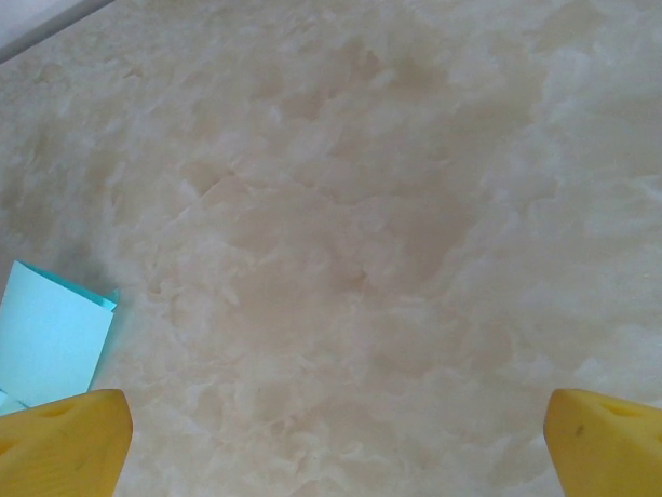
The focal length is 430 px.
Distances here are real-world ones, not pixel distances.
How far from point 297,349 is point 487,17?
22.5 cm

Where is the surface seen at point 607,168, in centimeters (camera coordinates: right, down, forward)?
(13.1, -3.8, 19.8)

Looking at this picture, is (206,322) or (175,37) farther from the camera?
(175,37)

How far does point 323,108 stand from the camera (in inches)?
11.22

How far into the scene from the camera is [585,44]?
0.722 feet

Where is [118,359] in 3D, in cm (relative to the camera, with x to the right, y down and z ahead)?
(-15.0, 7.8, 29.9)

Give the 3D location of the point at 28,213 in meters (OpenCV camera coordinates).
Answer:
(-0.290, -0.034, 0.407)

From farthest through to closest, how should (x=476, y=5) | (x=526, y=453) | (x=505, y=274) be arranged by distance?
(x=476, y=5), (x=505, y=274), (x=526, y=453)

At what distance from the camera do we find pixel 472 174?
0.743ft

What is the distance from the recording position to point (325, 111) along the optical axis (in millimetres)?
283

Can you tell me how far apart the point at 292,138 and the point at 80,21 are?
0.363 metres

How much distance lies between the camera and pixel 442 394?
0.201 meters

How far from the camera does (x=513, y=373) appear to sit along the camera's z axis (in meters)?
0.190

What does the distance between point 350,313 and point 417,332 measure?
39 mm

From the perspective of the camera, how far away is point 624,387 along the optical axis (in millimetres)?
171

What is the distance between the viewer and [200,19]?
0.375 meters

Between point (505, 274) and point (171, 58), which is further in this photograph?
point (171, 58)

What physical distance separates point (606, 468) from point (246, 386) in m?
0.205

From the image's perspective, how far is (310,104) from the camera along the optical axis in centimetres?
29.1

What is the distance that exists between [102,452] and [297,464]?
159 mm

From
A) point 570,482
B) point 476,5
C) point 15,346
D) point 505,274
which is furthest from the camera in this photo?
point 15,346

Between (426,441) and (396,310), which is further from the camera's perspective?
(396,310)

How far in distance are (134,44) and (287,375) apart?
360 mm
